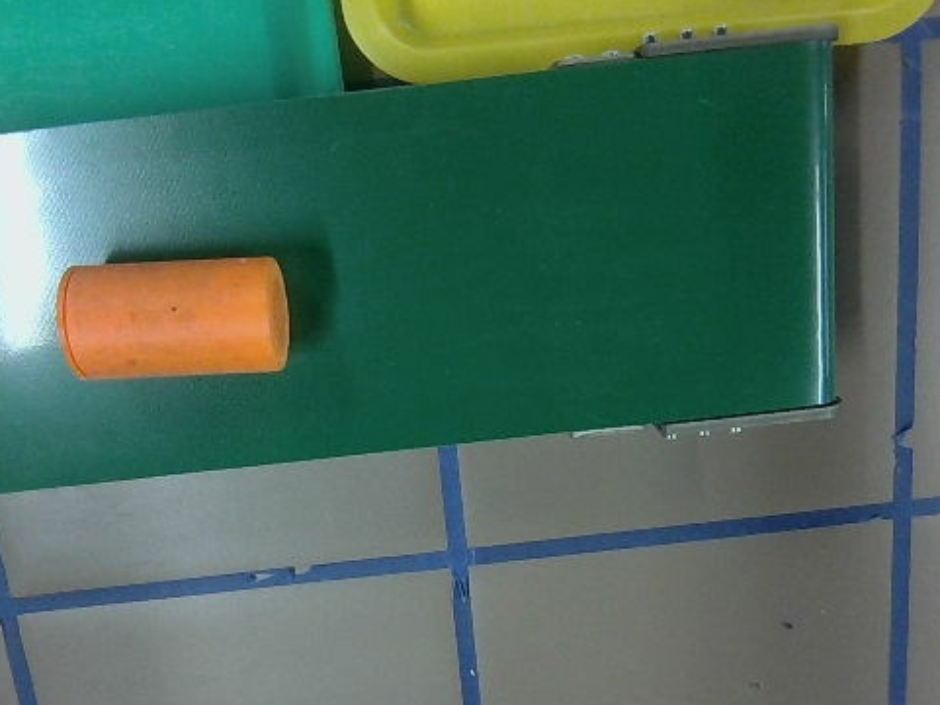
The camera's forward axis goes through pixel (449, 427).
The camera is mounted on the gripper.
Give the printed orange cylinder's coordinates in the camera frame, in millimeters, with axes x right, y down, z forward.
(-92, -43, 345)
